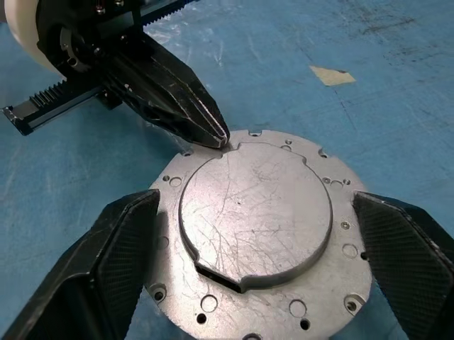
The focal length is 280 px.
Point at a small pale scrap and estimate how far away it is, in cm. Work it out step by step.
Pixel: (330, 77)
Edges: (316, 75), (354, 81)
Span in the image = √((354 − 316)² + (81 − 75)²) = 38 px
Real span ≈ 2.8 cm
Depth = focal length × real span / span in the image = 280 × 2.8 / 38 = 20.6 cm
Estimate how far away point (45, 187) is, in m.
0.164
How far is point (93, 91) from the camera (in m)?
0.145
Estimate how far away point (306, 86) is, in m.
0.204
